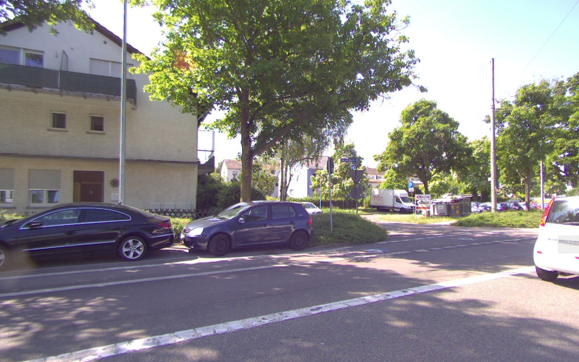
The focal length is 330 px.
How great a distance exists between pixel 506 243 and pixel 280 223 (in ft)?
24.1

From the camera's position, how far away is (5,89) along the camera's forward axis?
14776 millimetres

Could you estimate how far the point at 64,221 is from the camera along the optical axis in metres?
7.66

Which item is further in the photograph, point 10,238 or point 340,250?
point 340,250

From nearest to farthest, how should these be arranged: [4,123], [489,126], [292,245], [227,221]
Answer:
[227,221] → [292,245] → [4,123] → [489,126]

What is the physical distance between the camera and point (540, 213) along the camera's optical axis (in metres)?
5.86

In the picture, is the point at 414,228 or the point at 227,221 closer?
the point at 227,221

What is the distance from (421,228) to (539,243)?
1172 cm

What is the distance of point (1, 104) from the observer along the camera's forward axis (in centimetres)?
1537

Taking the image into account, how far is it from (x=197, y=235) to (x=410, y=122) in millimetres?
21791

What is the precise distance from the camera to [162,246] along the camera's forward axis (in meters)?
10.0

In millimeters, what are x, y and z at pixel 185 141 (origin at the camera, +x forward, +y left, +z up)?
(18344, 5662, 2052)

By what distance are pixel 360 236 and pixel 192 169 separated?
1044cm

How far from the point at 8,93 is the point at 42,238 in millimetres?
11843

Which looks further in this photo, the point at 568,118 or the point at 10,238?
the point at 568,118

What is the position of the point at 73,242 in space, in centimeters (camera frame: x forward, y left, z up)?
(764, 497, -135)

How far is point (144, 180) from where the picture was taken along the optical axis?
17.5 m

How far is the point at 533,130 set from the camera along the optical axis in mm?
22908

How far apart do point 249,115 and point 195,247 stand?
5.77 meters

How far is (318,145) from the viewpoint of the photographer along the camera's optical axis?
2050cm

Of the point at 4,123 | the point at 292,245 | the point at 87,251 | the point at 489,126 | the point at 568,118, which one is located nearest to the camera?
the point at 87,251

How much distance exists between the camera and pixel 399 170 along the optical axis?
30.7 meters

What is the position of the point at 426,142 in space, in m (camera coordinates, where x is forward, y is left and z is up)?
(25.33, -10.46, 2.82)
